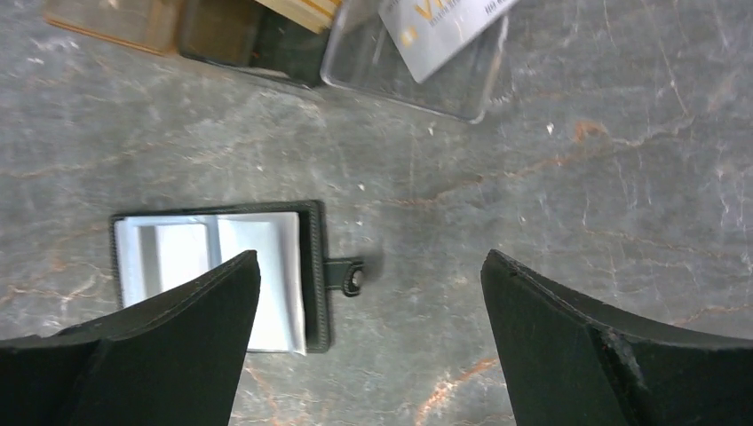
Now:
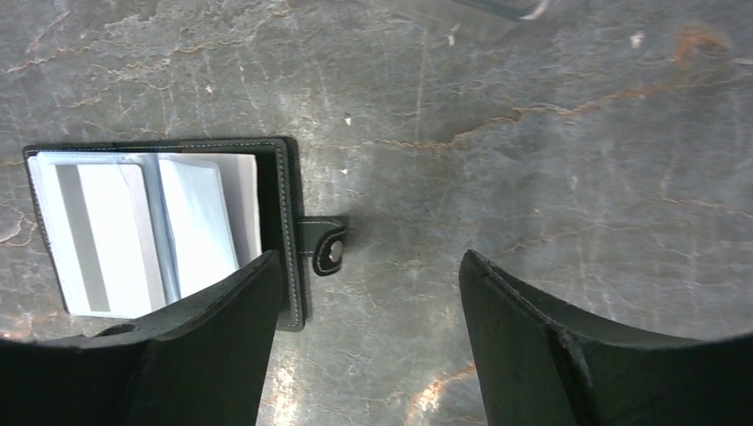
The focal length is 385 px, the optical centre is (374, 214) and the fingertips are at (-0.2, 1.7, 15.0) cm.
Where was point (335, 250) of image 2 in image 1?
[357, 277]
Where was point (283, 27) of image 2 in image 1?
[315, 125]
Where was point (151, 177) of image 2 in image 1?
[212, 233]
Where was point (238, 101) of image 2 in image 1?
[281, 176]
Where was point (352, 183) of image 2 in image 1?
[365, 231]
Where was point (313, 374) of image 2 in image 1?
[335, 392]
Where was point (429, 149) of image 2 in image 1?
[420, 204]
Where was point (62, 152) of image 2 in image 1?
[144, 216]
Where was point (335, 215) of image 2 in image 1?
[353, 256]
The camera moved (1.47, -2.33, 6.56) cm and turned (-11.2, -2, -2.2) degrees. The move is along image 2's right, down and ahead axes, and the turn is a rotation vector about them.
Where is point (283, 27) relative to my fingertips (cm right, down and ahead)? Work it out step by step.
Match in image 1: (315, 125)
Lens distortion: small
With the camera's turn undone = (315, 125) rotated by (11.2, 2, 2.2) degrees = (330, 39)
Disparity in x = 330 − 283 = 47 px
Pixels from centre = 330 − 374 = -44 px
Depth = (focal length × move right − pixels from centre × move ahead) / disparity = (385 × 1.47 − (-44) × 6.56) / 47 = (565.95 − (-288.64)) / 47 = 854.59 / 47 = 18.2 cm
Right of the camera = (x − centre x) × depth / focal length = (283 − 374) × 18.2 / 385 = -4.3 cm
Down from the camera = (y − centre y) × depth / focal length = (27 − 214) × 18.2 / 385 = -8.8 cm
From the fingertips = (right, down, depth) − fingertips = (-4.3, -8.8, 18.2) − (-0.2, 1.7, 15.0) = (-4.1, -10.5, 3.2) cm
Would the fingertips close on that exact spot? no
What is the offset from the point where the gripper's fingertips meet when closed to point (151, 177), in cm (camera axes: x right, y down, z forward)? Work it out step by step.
Match in image 1: (212, 233)
Lens distortion: small
With the camera's turn undone = (212, 233) rotated by (11.2, 2, 2.2) degrees = (227, 152)
Disparity in x = 227 − 151 = 76 px
Pixels from centre = 227 − 374 = -147 px
Depth = (focal length × move right − pixels from centre × move ahead) / disparity = (385 × 1.47 − (-147) × 6.56) / 76 = (565.95 − (-964.32)) / 76 = 1530.27 / 76 = 20.1 cm
Right of the camera ≈ -11.8 cm
Down from the camera ≈ -1.9 cm
From the fingertips = (right, down, depth) − fingertips = (-11.8, -1.9, 20.1) − (-0.2, 1.7, 15.0) = (-11.6, -3.6, 5.1) cm
Would the fingertips close on that exact spot? no
